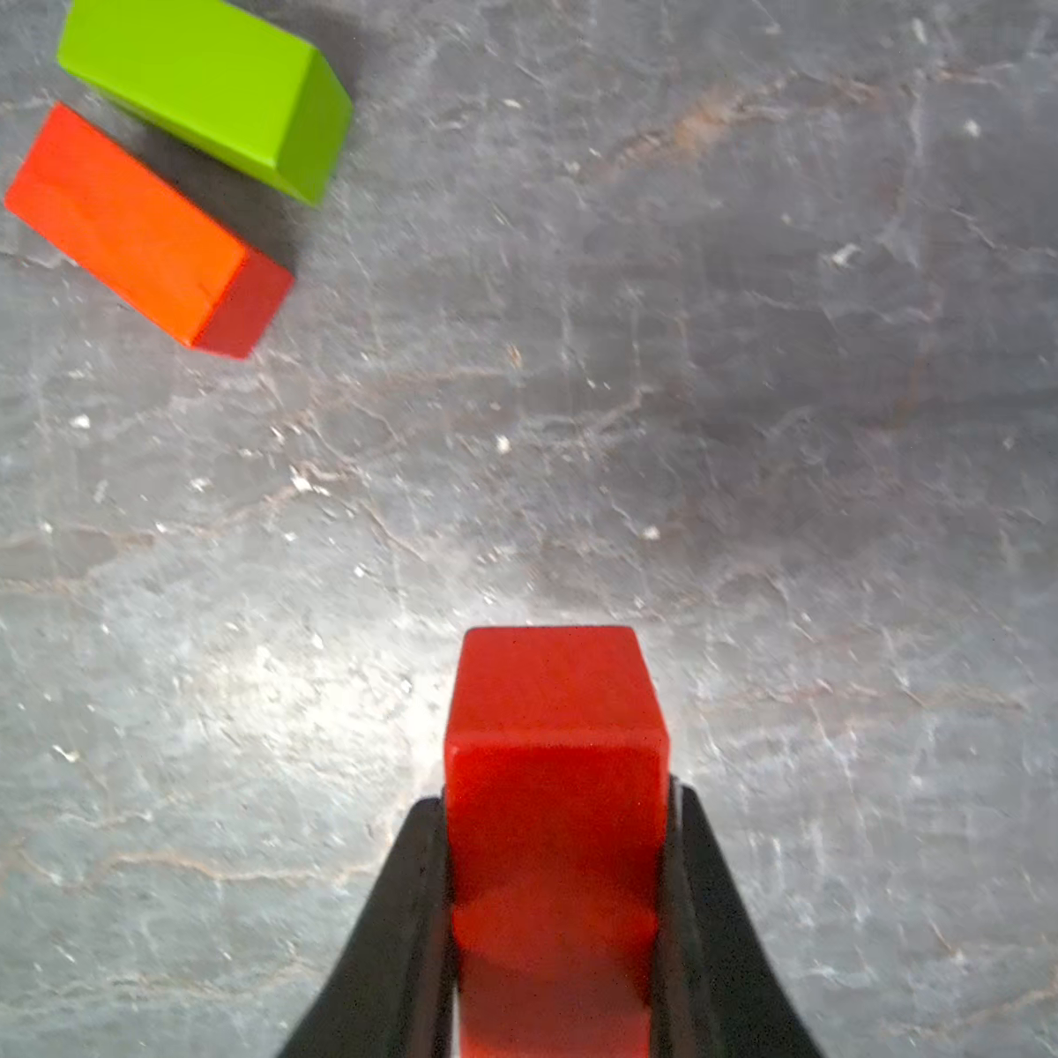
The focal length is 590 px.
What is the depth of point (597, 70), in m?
0.174
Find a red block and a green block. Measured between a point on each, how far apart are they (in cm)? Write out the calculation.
Red block: at (555, 725), depth ≈ 7.6 cm
Green block: at (243, 90), depth ≈ 14.9 cm
Offset across the image ≈ 14.5 cm
Depth offset = 14.9 - 7.6 = 7.3 cm
Distance = sqrt(offset across the image^2 + depth offset^2) = sqrt(14.5^2 + 7.3^2) = 16.2 cm
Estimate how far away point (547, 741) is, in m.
0.074
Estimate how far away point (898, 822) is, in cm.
19.3
